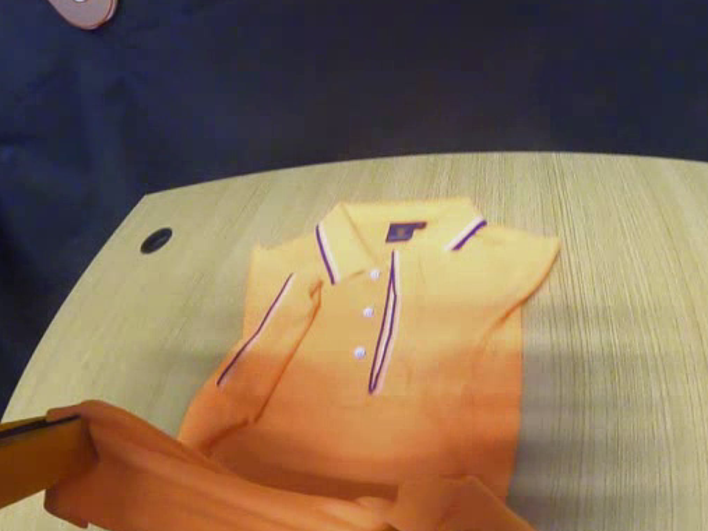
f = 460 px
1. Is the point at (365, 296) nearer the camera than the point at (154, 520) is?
nope
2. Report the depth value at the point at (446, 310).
Its depth is about 36.1 centimeters.
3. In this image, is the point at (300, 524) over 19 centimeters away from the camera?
nope
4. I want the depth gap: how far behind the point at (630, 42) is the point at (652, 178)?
It's 9.5 centimeters deeper.
